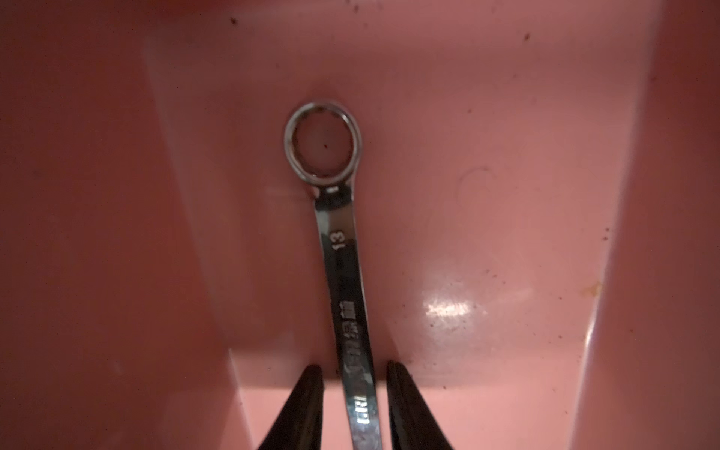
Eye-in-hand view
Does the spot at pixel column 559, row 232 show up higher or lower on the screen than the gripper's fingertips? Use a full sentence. In the photo, the spot at pixel column 559, row 232 appears higher than the gripper's fingertips.
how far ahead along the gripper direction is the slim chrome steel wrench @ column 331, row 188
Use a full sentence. Depth-wise, along the approach, the slim chrome steel wrench @ column 331, row 188 lies in front of the fingers by 8 mm.
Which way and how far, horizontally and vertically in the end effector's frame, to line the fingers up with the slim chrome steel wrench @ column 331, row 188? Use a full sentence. To center the slim chrome steel wrench @ column 331, row 188 on the tool axis, the gripper moves 7 mm left and 66 mm up.
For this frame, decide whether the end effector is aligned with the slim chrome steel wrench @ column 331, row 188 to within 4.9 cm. No
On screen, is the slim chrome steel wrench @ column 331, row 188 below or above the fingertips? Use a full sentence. In the photo, the slim chrome steel wrench @ column 331, row 188 is above the fingertips.
